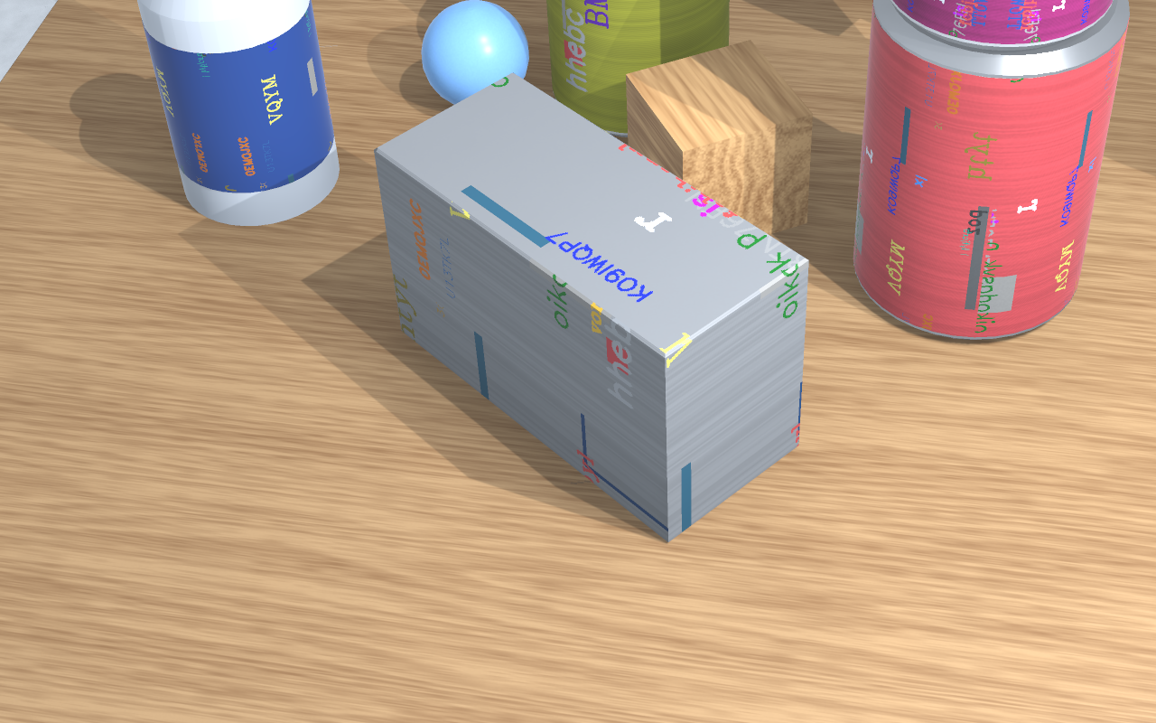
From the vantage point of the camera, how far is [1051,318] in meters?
0.596

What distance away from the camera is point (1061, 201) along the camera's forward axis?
55.8 cm

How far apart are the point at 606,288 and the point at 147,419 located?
16.9cm

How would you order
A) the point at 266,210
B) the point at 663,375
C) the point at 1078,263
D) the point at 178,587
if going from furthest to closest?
the point at 266,210 → the point at 1078,263 → the point at 178,587 → the point at 663,375

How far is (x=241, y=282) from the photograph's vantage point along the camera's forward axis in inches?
24.93

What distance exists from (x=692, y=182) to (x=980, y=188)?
10.1cm

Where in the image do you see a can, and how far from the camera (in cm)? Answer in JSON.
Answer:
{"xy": [980, 173], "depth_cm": 54.5}

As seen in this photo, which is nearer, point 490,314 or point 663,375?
point 663,375

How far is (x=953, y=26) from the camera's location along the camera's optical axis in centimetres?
51.7

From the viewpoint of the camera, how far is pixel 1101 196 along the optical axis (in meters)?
0.645

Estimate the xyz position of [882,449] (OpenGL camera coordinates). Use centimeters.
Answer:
(9.3, -2.7, -56.5)

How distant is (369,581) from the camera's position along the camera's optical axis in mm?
537

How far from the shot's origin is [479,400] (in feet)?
1.927

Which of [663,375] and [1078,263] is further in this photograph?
[1078,263]

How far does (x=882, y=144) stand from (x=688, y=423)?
0.376 feet

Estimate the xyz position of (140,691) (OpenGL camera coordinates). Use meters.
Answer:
(-0.121, -0.091, -0.513)

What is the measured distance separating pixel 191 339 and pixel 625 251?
172mm

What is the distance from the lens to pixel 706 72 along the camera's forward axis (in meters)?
0.628

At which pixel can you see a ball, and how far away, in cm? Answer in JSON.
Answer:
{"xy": [472, 49], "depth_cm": 66.8}
